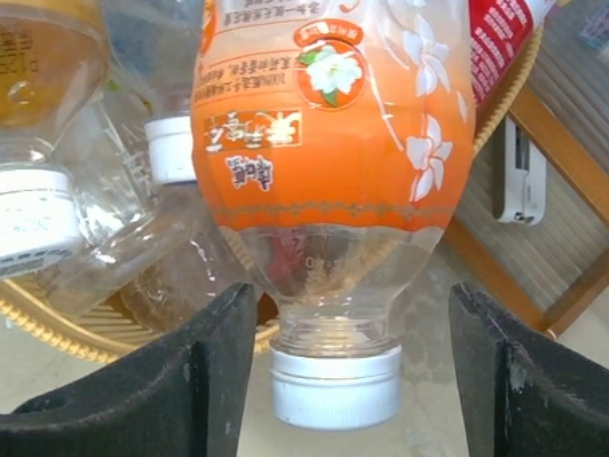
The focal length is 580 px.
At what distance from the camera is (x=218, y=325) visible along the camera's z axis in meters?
0.112

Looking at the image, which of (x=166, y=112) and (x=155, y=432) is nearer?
(x=155, y=432)

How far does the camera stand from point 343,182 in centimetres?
10.6

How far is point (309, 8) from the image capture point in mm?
105

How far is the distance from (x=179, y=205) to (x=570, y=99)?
293 mm

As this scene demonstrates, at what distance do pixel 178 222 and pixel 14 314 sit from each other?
5.5cm

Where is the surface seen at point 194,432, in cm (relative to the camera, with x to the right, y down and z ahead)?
(-1.8, 3.3, 9.5)

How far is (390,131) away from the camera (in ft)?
0.343

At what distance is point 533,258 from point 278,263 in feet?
1.438

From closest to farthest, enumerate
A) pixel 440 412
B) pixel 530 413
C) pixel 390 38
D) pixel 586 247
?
pixel 530 413
pixel 390 38
pixel 440 412
pixel 586 247

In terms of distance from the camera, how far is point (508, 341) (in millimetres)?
97

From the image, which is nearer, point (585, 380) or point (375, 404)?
point (585, 380)

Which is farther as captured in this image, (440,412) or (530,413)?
(440,412)

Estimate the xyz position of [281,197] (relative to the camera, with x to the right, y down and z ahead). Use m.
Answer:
(-0.004, -0.006, 0.109)

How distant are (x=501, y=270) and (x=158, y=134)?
0.378 meters

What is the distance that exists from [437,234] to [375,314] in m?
0.022

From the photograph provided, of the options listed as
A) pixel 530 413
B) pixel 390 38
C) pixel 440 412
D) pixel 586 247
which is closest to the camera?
pixel 530 413

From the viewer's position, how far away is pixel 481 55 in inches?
6.74

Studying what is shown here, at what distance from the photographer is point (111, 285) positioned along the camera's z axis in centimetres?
18.1

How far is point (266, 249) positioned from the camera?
0.384 ft

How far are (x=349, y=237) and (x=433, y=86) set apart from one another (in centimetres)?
3.3

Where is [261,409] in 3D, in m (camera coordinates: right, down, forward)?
(-0.034, 0.145, 0.466)

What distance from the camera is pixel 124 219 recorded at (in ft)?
0.589
